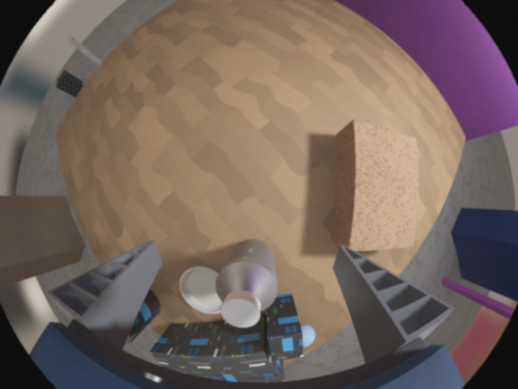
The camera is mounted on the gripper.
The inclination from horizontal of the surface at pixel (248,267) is 56 degrees.
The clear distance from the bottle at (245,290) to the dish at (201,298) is 17 millimetres.
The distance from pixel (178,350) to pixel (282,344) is 159 millimetres.
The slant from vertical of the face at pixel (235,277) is 34 degrees.
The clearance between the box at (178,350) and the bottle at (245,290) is 68 millimetres.
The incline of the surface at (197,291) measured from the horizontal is 0 degrees.
